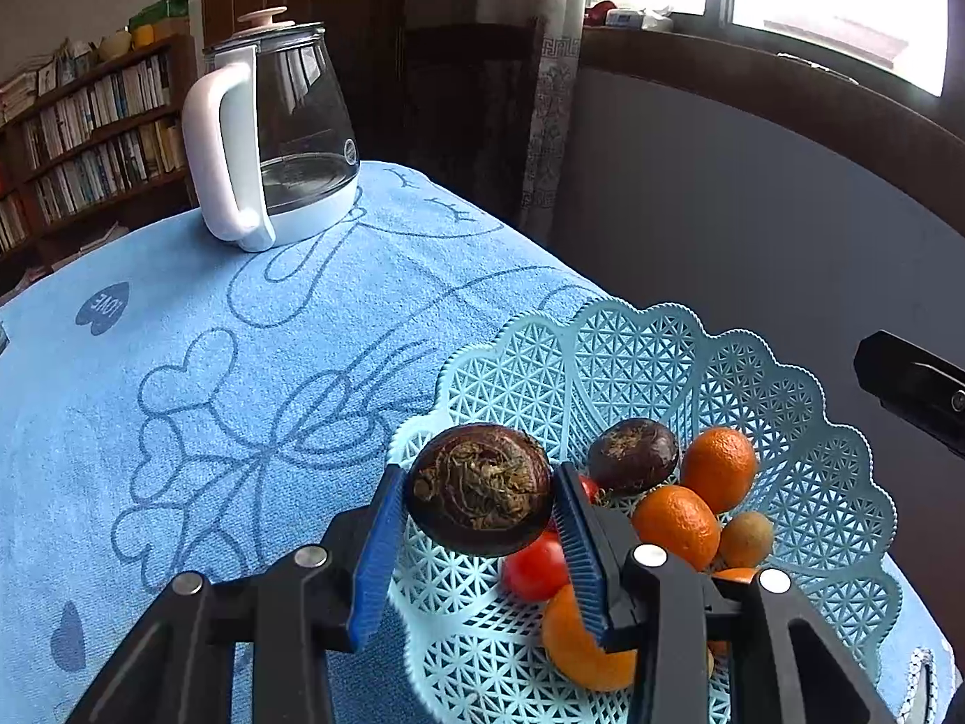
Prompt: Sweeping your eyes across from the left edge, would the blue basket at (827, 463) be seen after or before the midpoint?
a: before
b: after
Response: b

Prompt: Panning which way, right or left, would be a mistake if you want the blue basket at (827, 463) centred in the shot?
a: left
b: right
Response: a

